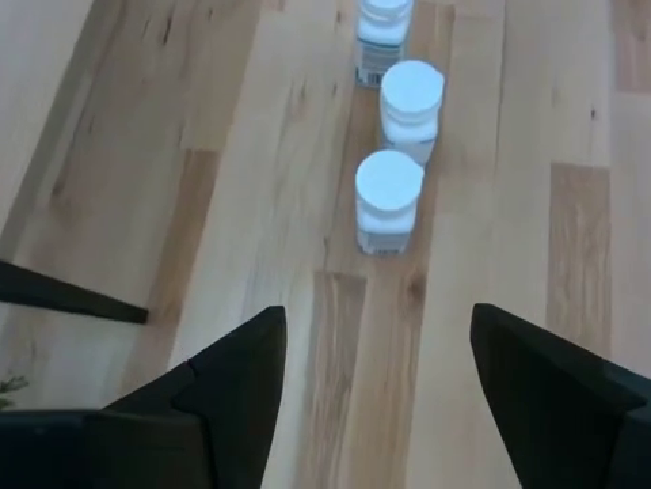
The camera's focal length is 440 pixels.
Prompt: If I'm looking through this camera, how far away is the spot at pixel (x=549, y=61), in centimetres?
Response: Approximately 36.9 centimetres

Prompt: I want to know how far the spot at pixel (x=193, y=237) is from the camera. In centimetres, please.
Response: Approximately 33.9 centimetres

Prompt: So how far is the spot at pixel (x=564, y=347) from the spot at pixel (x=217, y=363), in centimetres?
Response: Approximately 6.2 centimetres

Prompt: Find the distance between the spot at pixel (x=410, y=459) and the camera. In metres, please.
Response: Approximately 0.285 metres

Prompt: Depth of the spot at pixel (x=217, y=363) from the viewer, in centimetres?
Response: Approximately 7.4 centimetres

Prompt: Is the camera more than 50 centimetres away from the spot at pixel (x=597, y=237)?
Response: No

